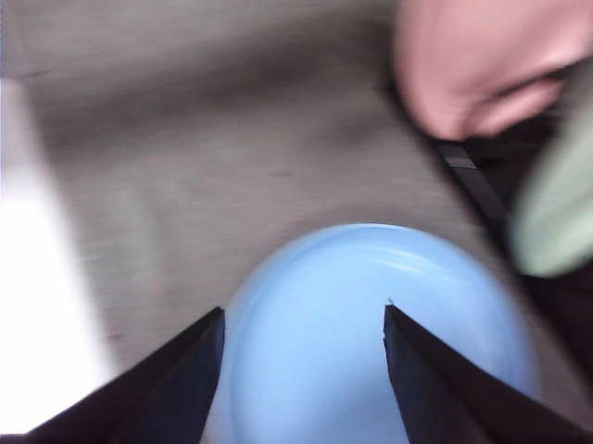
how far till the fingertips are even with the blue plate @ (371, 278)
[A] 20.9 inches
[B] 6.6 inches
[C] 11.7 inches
B
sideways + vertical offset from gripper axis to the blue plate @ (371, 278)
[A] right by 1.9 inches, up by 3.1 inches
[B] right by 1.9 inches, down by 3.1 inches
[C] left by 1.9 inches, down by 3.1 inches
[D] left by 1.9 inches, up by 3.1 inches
B
